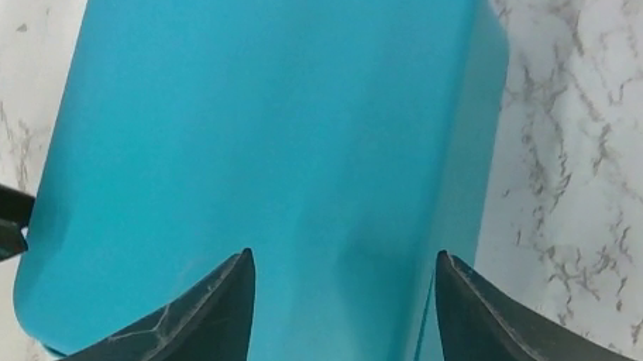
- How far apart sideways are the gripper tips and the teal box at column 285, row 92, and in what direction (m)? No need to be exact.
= left: 0.02
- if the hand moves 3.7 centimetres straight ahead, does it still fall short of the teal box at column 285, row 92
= Yep.
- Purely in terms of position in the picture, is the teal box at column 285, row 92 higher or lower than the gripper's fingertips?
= Higher.
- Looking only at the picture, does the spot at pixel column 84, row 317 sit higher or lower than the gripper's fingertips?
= Lower.
